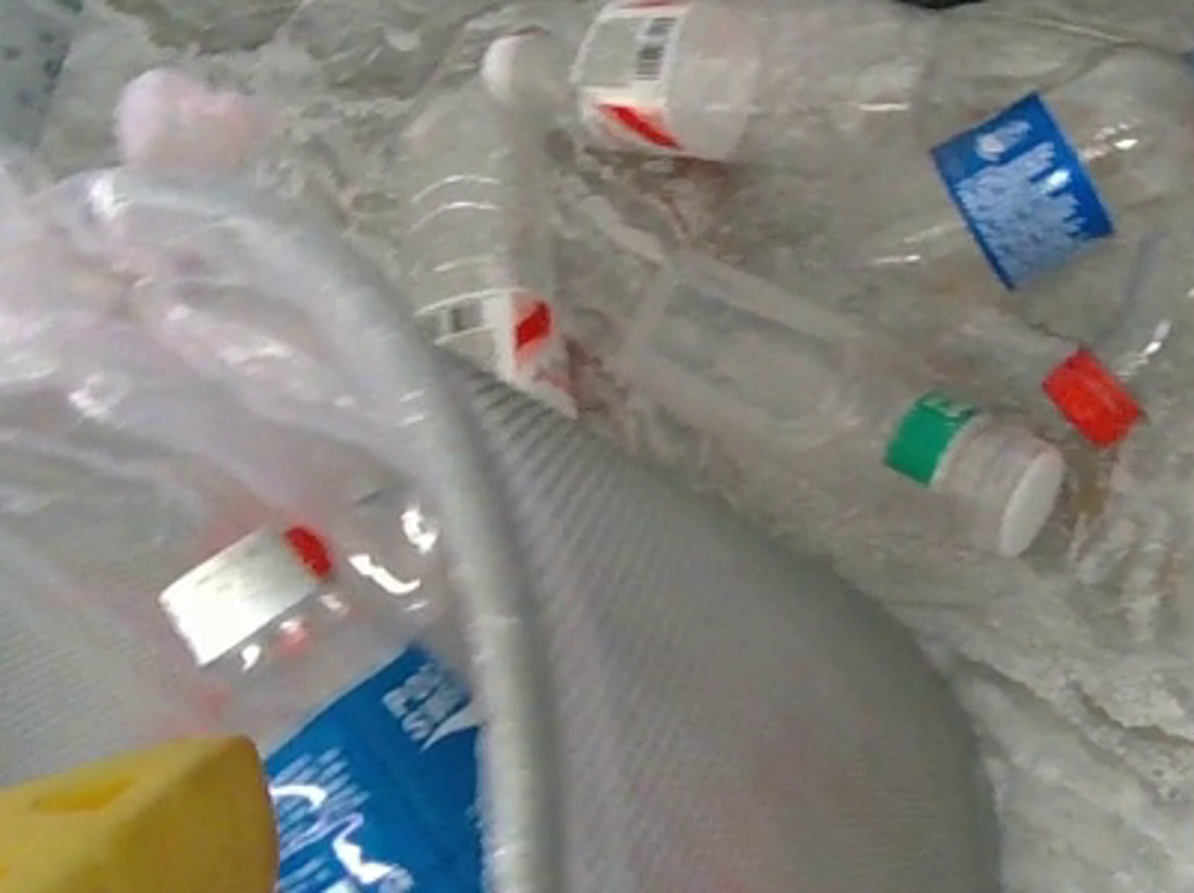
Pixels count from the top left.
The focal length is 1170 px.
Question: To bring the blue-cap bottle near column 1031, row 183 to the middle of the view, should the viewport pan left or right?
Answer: right

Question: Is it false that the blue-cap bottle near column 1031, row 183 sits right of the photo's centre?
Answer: no

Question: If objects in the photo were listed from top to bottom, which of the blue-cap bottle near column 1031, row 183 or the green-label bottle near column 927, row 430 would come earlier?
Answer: the blue-cap bottle

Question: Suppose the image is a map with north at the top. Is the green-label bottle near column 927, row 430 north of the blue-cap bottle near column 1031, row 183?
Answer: no

